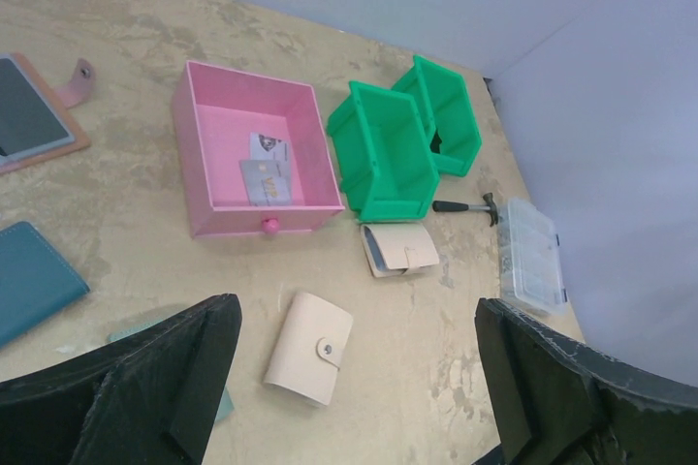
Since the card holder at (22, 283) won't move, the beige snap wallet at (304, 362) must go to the left in the image to meet it.
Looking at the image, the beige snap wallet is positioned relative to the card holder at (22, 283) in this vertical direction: down.
